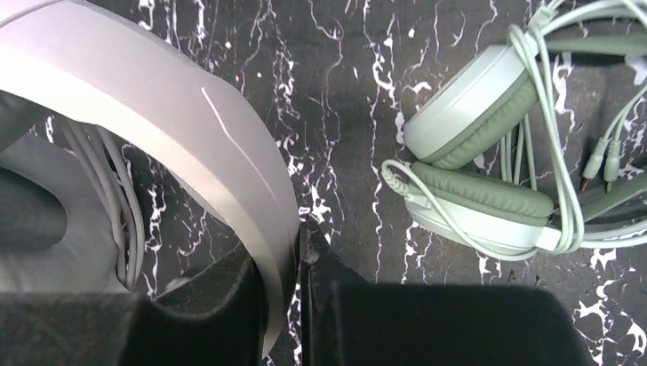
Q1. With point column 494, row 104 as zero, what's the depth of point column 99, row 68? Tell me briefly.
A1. My estimate is -16.6 centimeters.

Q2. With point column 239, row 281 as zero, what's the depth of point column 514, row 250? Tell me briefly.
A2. My estimate is 18.5 centimeters.

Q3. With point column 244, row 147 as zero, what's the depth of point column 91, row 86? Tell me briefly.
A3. My estimate is -2.7 centimeters.

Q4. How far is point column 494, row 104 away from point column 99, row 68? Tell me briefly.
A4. Looks like 22.7 centimeters.

